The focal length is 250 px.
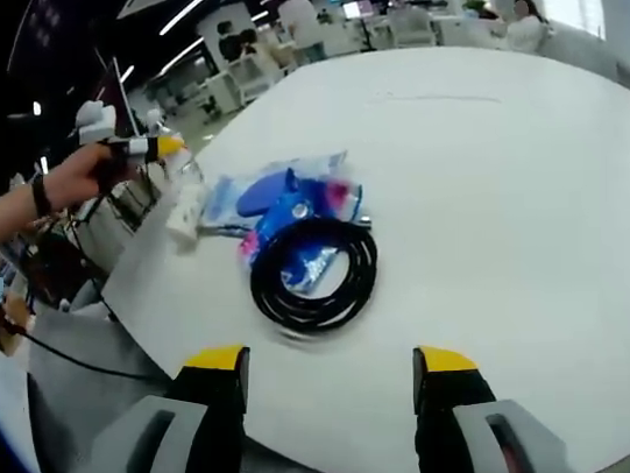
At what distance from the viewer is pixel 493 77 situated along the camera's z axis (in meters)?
0.386

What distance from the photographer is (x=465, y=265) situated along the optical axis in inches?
7.26

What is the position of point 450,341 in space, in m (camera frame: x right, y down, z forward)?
(0.101, 0.080, 0.153)

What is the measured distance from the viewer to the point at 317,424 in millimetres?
147

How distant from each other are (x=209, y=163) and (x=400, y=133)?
0.431 meters

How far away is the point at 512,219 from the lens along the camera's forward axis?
0.187m

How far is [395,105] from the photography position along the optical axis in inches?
15.92

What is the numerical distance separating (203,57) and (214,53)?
28.1 cm

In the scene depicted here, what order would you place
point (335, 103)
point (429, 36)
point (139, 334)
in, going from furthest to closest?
point (429, 36)
point (335, 103)
point (139, 334)

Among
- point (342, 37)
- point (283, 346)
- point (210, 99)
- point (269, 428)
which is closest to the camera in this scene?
point (269, 428)

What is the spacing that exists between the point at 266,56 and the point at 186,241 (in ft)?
8.222

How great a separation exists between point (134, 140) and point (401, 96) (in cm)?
49.9

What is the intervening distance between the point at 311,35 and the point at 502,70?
9.096 feet

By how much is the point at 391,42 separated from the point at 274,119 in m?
3.153

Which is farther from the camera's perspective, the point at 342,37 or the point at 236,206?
the point at 342,37

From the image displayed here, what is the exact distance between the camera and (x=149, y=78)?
3.475m

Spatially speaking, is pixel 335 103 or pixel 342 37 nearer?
pixel 335 103

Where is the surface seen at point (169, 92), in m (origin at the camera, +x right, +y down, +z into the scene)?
(-3.152, -3.035, 3.909)

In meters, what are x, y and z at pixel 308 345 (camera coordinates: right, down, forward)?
(-0.006, 0.092, 0.194)

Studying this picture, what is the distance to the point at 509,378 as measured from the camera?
0.373ft

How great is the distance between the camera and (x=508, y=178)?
0.216 metres

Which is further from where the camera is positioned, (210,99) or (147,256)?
(210,99)

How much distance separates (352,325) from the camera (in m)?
0.192
